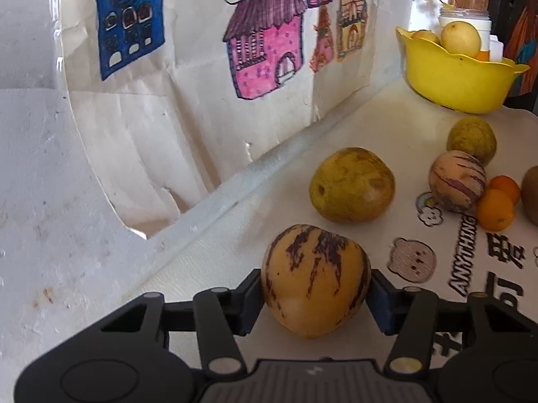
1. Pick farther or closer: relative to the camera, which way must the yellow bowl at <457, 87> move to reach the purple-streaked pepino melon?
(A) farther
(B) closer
B
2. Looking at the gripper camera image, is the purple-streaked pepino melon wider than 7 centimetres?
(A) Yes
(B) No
B
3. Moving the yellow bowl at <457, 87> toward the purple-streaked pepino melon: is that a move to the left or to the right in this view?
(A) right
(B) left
B
